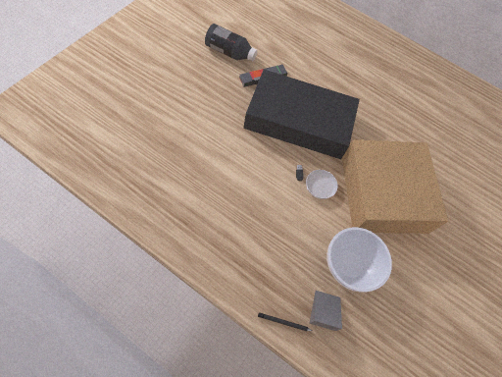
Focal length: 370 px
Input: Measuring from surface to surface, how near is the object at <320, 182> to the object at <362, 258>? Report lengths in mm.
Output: 90 mm
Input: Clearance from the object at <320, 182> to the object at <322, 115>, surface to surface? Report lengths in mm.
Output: 50 mm
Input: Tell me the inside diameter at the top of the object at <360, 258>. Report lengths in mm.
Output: 114 mm
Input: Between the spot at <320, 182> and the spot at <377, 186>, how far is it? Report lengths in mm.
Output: 126 mm
